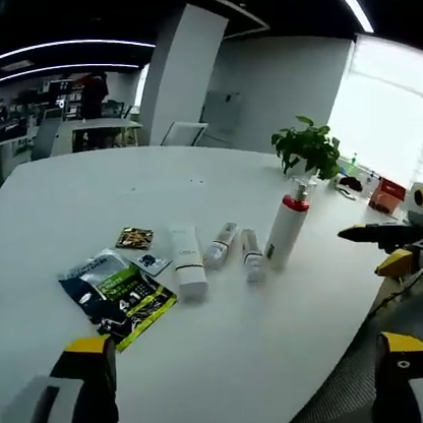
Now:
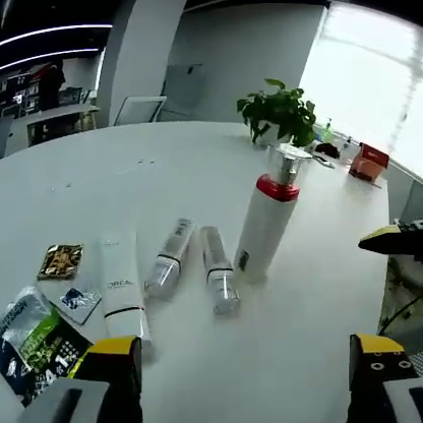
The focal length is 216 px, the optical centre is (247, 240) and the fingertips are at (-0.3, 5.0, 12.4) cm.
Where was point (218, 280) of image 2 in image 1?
[252, 260]
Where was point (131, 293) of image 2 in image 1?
[196, 258]
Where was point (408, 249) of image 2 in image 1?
[372, 238]
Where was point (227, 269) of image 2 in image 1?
[259, 254]
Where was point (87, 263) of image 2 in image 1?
[158, 242]
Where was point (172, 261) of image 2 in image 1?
[223, 245]
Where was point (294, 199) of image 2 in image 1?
[306, 211]
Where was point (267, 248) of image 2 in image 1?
[288, 243]
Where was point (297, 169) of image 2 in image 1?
[308, 192]
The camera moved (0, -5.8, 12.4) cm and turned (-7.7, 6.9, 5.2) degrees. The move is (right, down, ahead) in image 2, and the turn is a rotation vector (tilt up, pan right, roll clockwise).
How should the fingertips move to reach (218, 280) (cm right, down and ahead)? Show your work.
Match in image 1: (252, 260)
Lens distortion: small
Corrected for the turn = (252, 260) rotated by (7.7, -6.9, -5.2) degrees = (226, 232)
Disparity in y = 232 - 280 = -48 px
Pixels from centre = 232 - 240 = -8 px
Depth = (focal length × move down - pixels from centre × move ahead) / disparity = (216 × (-5.8) - (-8) × 12.4) / (-48) = (-1252.8 - (-99.2)) / (-48) = -1153.6 / (-48) = 24.0 cm
Right of the camera = (x - centre x) × depth / focal length = (218 - 247) × 24.0 / 216 = -3.2 cm
Down from the camera = (y - centre y) × depth / focal length = (280 - 240) × 24.0 / 216 = 4.4 cm
Offset = (right, down, depth) - fingertips = (-3.2, 4.4, 24.0) - (-0.3, 5.0, 12.4) = (-2.9, -0.6, 11.6) cm
Between the fingers? no
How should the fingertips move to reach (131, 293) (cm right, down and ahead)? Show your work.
Match in image 1: (196, 258)
Lens distortion: too large to triangulate
Estimated depth ≈ 18.3 cm
Right of the camera ≈ -11.2 cm
Down from the camera ≈ 5.1 cm
Offset = (right, down, depth) - fingertips = (-11.2, 5.1, 18.3) - (-0.3, 5.0, 12.4) = (-10.9, 0.1, 5.9) cm
Between the fingers? no
